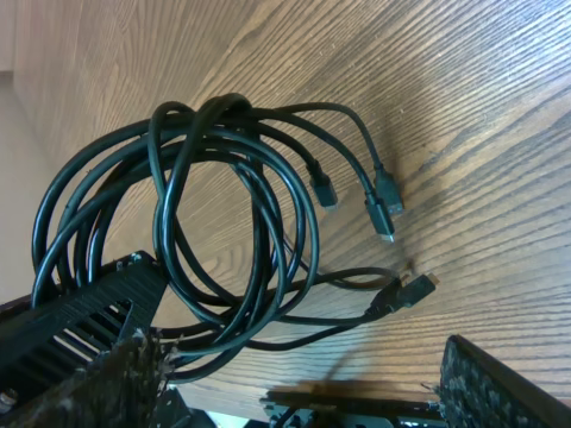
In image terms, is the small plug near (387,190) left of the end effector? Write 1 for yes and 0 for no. 0
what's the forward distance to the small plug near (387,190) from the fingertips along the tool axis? About 0.191 metres.
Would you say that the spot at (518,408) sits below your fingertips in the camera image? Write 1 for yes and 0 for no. 1.
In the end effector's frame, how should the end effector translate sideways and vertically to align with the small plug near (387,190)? 0.058 metres right and 0.032 metres down.
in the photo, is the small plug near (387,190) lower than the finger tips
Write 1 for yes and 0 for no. 0.
